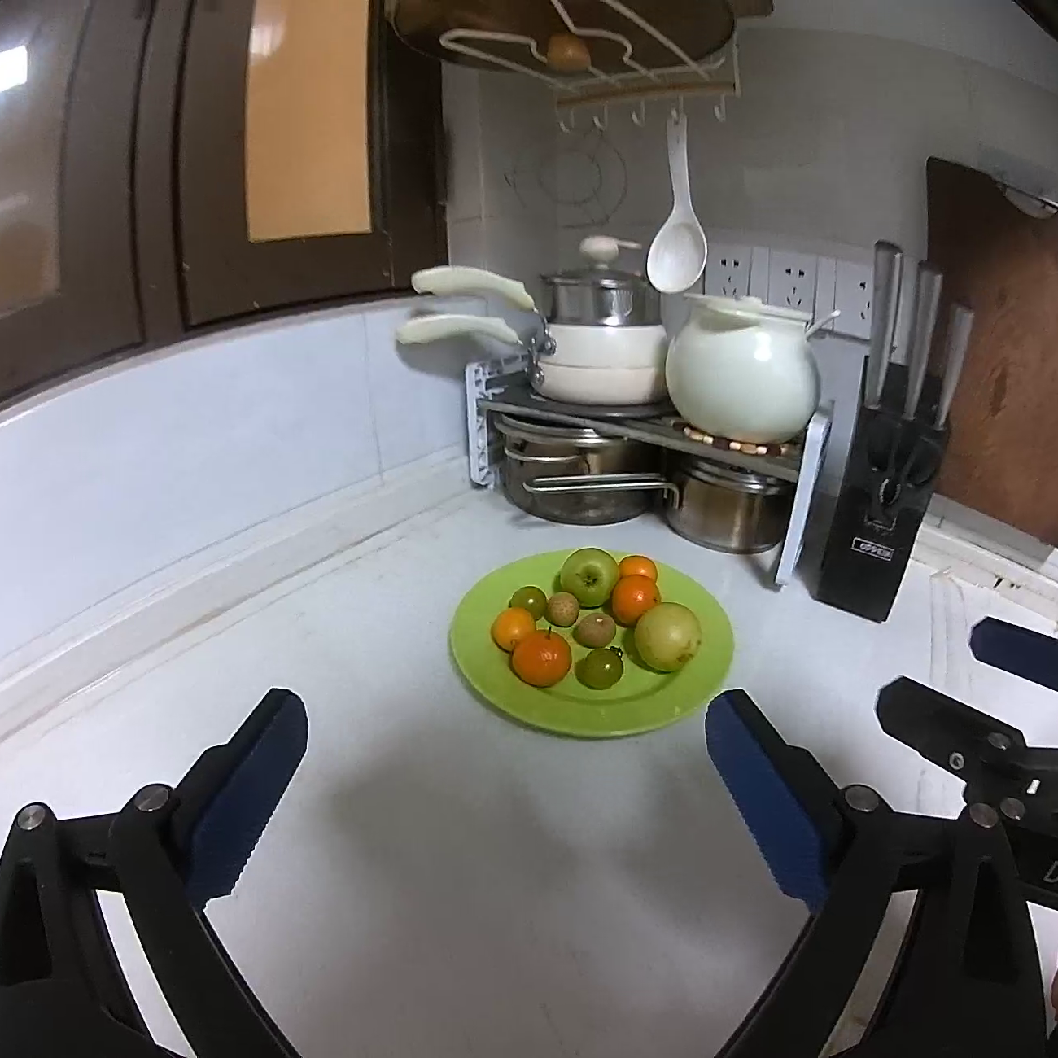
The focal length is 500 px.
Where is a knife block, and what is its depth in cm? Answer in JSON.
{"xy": [880, 501], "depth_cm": 34.7}
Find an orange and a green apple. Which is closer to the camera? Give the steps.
Orange: pixel (541, 659), depth ~ 32.7 cm
Green apple: pixel (591, 570), depth ~ 40.1 cm
Depths: 32.7 < 40.1
Answer: orange
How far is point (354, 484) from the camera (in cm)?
52.8
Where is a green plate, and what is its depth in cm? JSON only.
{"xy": [649, 699], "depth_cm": 31.8}
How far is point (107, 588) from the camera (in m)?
0.338
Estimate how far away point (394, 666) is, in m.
0.371
